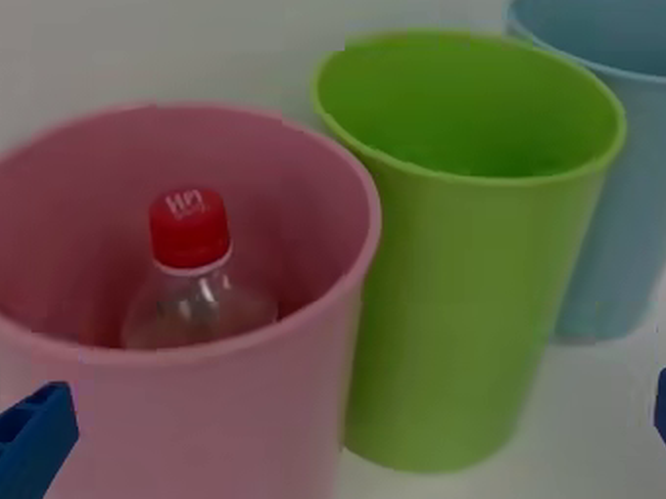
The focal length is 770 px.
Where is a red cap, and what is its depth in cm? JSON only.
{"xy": [189, 226], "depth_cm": 33.5}
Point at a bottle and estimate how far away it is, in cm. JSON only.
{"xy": [194, 282], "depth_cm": 34.6}
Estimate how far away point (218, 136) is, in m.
0.371
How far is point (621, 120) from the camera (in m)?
0.392
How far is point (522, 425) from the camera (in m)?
0.511
